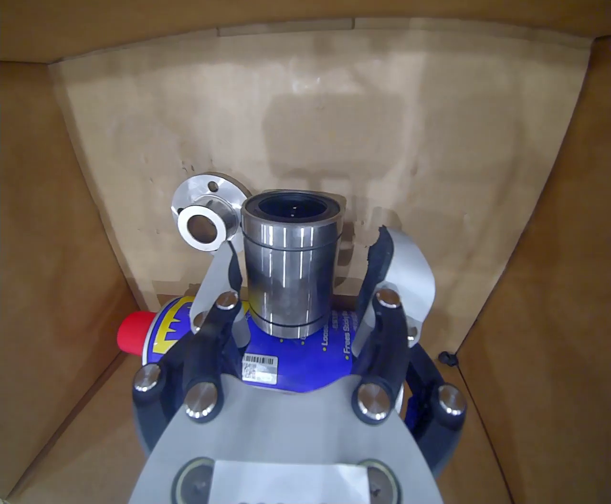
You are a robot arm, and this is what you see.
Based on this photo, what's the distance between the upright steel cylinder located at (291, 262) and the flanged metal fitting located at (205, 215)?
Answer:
63 mm
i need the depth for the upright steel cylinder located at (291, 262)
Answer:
99 mm
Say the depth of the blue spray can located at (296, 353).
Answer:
129 mm
